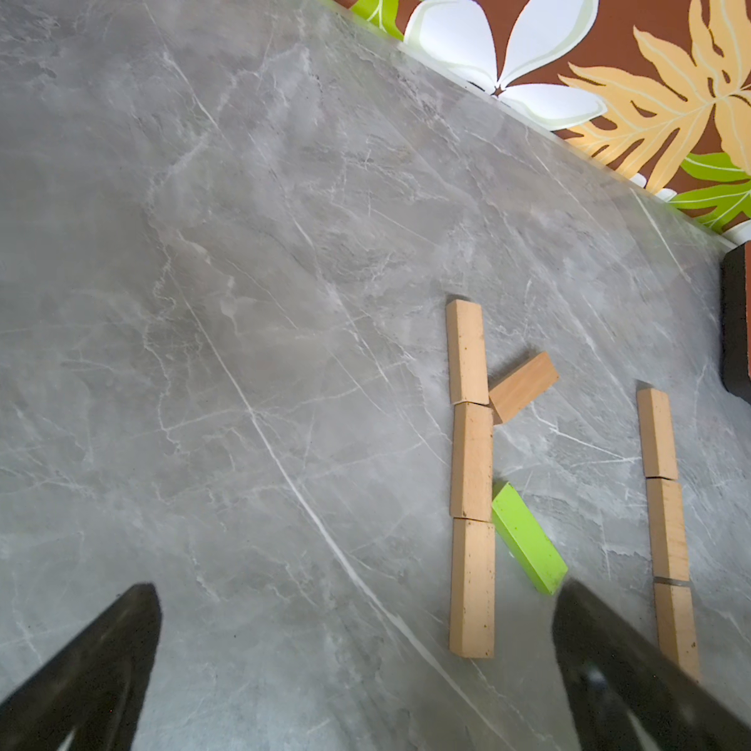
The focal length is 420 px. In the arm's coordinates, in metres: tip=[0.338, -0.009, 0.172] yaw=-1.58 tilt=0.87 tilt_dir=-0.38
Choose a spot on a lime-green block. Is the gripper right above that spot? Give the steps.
Lime-green block: pixel (517, 525)
Going straight down, the gripper lands at: (240, 557)
Error right in the picture: about 0.189 m
Error up in the picture: about 0.016 m
Picture right, in the arm's axes = (cos(yaw), sin(yaw)) = (cos(-1.58), sin(-1.58)) = (-0.009, -1.000)
Picture up, in the arm's axes = (-sin(yaw), cos(yaw)) = (1.000, -0.009)
Move = error right * picture right + error up * picture up = 0.189 * (-0.009, -1.000) + 0.016 * (1.000, -0.009) = (0.014, -0.189) m
Target = tip + move = (0.338, -0.009) + (0.014, -0.189) = (0.352, -0.198) m
Length of the move = sqrt(0.014^2 + (-0.189)^2) = 0.190 m
Lined up (within 0.02 m)? 0.190 >= 0.02, so no
